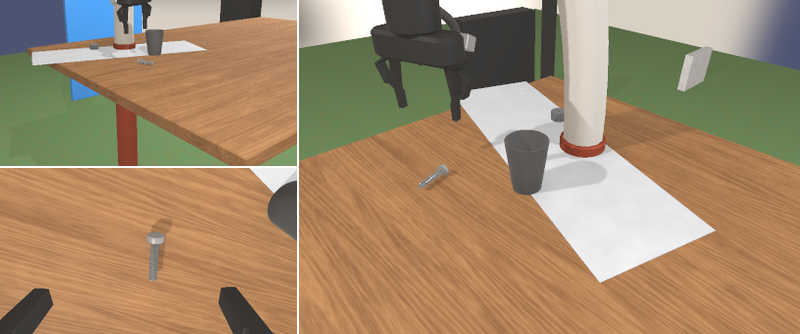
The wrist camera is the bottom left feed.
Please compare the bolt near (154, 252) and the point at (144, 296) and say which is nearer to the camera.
bolt near (154, 252)
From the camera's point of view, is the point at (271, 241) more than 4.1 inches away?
Yes
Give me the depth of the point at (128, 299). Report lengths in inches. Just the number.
9.6
